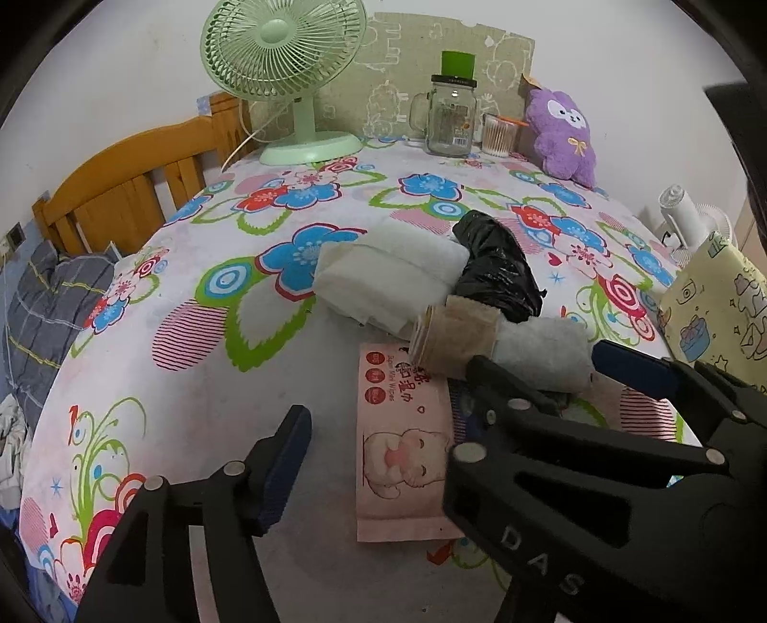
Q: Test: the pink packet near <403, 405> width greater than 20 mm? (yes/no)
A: yes
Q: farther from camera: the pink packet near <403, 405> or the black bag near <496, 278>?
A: the black bag
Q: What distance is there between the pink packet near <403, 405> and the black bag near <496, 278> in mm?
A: about 79 mm
